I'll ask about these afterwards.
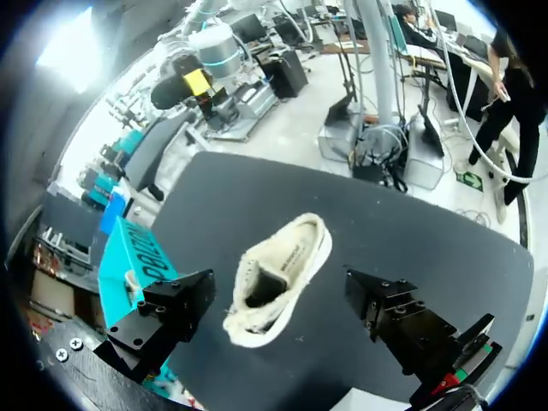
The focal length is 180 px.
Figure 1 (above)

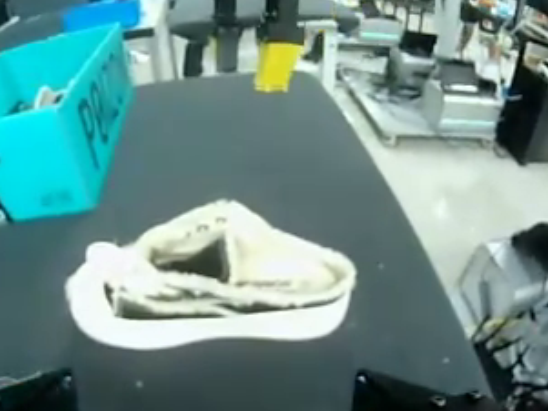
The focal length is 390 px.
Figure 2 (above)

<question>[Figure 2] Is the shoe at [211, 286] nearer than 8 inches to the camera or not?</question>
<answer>no</answer>
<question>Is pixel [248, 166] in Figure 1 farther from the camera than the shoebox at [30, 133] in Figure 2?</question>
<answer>yes</answer>
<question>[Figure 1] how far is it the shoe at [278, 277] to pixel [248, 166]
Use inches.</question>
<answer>13.4 inches</answer>
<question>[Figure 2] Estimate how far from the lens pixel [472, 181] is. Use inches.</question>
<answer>69.6 inches</answer>
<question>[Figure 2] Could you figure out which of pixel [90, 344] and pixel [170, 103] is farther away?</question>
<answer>pixel [170, 103]</answer>
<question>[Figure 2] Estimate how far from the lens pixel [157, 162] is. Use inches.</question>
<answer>21.5 inches</answer>
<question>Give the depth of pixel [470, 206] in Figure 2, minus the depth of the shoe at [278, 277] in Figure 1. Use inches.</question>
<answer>54.6 inches</answer>
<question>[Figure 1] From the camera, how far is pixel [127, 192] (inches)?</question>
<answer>40.5 inches</answer>
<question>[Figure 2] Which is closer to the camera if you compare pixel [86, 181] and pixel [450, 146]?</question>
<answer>pixel [86, 181]</answer>
